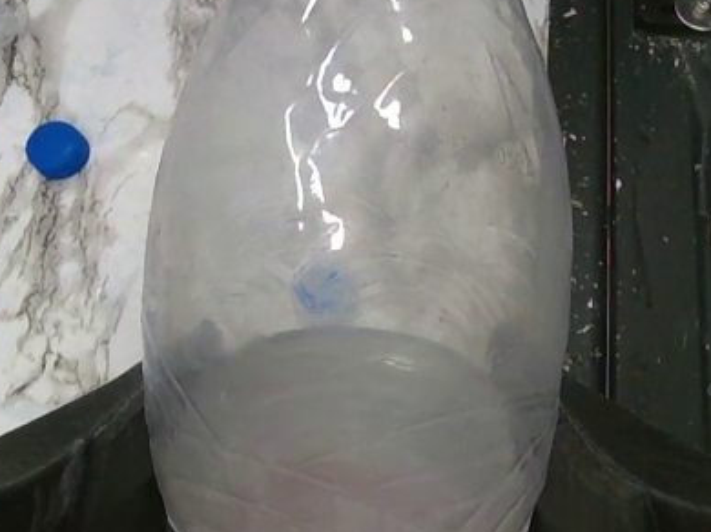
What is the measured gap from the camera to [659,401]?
321 millimetres

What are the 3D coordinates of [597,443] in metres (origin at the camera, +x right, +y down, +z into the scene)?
(0.030, 0.022, 0.087)

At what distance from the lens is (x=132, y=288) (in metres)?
0.361

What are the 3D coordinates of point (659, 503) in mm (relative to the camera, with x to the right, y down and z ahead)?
(27, 22, 63)

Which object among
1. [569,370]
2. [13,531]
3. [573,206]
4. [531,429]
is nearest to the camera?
[13,531]

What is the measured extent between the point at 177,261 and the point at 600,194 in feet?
1.054

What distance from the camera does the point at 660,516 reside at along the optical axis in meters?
0.062

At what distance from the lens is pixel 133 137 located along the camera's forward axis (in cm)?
39.2

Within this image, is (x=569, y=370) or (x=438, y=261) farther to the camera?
(x=569, y=370)

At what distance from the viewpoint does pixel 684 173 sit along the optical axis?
35.8cm

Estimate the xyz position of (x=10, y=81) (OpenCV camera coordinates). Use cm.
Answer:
(-19.7, -10.6, 41.2)

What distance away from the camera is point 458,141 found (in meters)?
0.078

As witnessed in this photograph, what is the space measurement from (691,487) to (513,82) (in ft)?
0.156

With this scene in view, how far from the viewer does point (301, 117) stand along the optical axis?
0.076 meters

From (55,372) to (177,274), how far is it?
0.967 ft

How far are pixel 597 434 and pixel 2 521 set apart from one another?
6.7 centimetres

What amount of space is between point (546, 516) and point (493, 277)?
0.043 m

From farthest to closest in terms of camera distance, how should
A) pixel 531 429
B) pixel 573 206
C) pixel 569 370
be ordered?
pixel 573 206, pixel 569 370, pixel 531 429

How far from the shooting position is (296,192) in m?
0.076

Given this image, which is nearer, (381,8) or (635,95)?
(381,8)

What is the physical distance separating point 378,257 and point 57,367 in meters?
0.314

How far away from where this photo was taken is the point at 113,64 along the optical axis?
1.345ft
